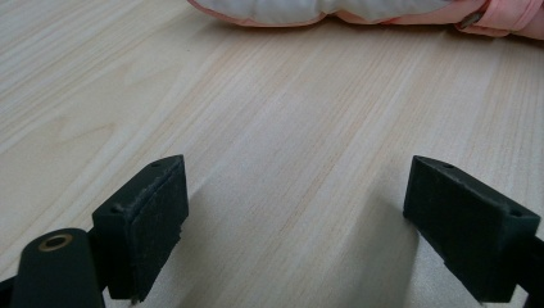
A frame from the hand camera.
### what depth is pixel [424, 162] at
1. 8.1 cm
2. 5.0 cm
1.

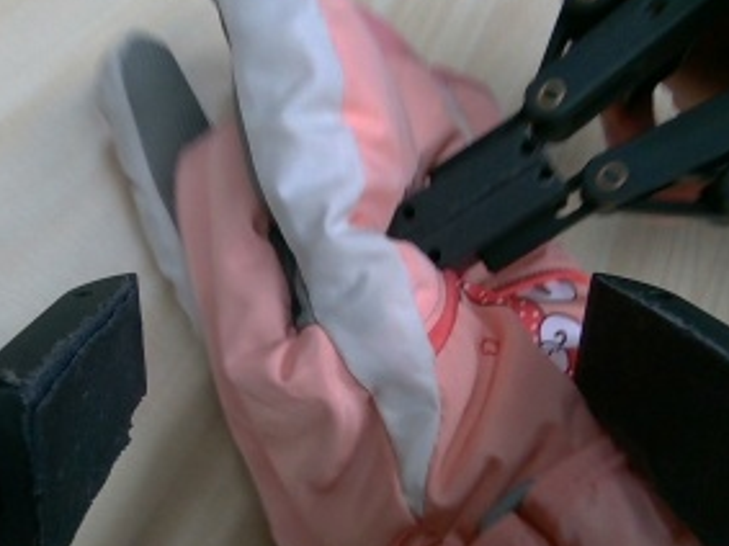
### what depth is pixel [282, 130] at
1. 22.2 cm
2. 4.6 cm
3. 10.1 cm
3.

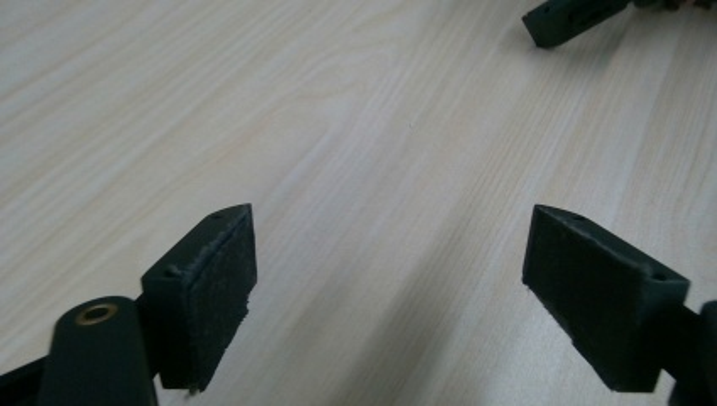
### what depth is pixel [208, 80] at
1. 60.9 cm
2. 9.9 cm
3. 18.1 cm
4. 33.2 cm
3.

